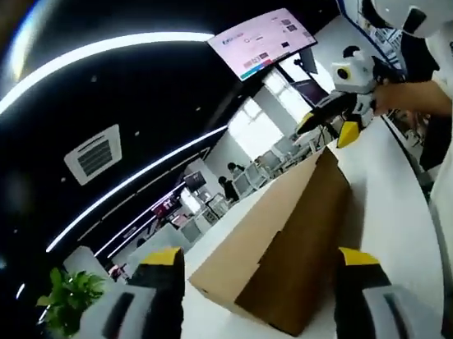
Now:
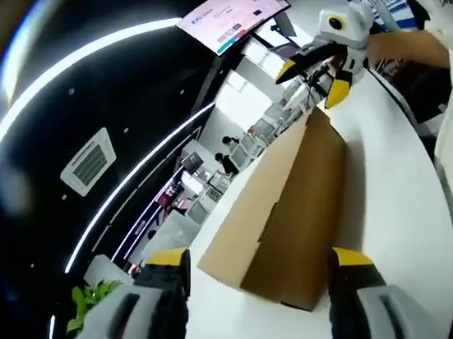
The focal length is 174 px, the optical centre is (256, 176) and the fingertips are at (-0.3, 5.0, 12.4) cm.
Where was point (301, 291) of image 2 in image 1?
[290, 315]
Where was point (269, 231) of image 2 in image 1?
[268, 256]
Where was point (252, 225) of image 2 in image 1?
[252, 249]
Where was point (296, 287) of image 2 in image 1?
[285, 310]
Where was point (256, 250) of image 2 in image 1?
[255, 271]
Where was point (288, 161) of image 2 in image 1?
[294, 195]
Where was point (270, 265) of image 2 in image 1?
[264, 286]
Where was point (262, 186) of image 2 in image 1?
[266, 214]
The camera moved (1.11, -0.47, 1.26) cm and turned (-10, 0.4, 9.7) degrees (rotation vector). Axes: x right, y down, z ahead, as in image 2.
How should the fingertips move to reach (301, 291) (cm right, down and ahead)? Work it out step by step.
In image 1: (290, 315)
Lens distortion: too large to triangulate
Depth ≈ 13.6 cm
Right of the camera ≈ 4.3 cm
Down from the camera ≈ 11.1 cm
Offset = (right, down, depth) − fingertips = (4.3, 11.1, 13.6) − (-0.3, 5.0, 12.4) = (4.6, 6.1, 1.2) cm
Between the fingers? no
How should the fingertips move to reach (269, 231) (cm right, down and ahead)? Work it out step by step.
In image 1: (268, 256)
Lens distortion: too large to triangulate
Depth ≈ 14.3 cm
Right of the camera ≈ 1.1 cm
Down from the camera ≈ 4.7 cm
Offset = (right, down, depth) − fingertips = (1.1, 4.7, 14.3) − (-0.3, 5.0, 12.4) = (1.4, -0.3, 1.9) cm
Between the fingers? no
